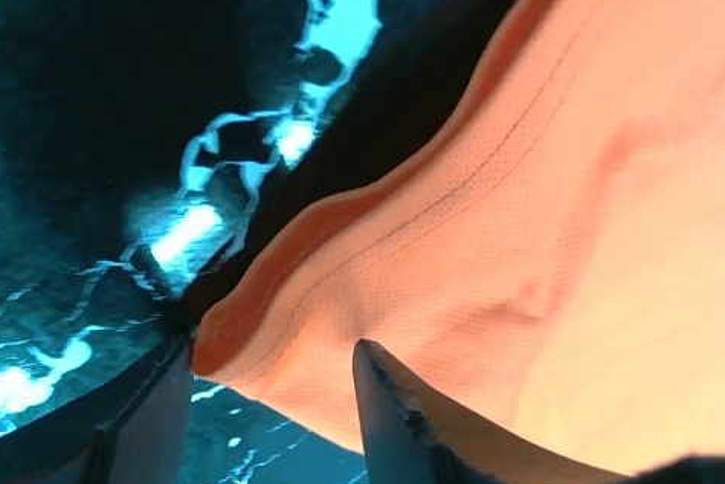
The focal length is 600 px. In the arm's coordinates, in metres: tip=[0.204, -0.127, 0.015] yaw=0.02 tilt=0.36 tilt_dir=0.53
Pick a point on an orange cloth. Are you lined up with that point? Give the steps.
Orange cloth: at (557, 261)
Going straight down, the gripper lands at: (269, 356)
Error right in the picture ~ 0.082 m
Error up in the picture ~ 0.010 m
Picture right, in the arm's axes = (cos(yaw), sin(yaw)) = (cos(0.02), sin(0.02)) = (1.000, 0.020)
Picture up, in the arm's axes = (-sin(yaw), cos(yaw)) = (-0.020, 1.000)
Move = error right * picture right + error up * picture up = 0.082 * (1.000, 0.020) + 0.010 * (-0.020, 1.000) = (0.082, 0.012) m
Goal = tip + move = (0.204, -0.127) + (0.082, 0.012) = (0.286, -0.115) m
Distance to move = sqrt(0.082**2 + 0.012**2) = 0.083 m
Lined up (within 0.02 m)? 0.083 >= 0.02, so no
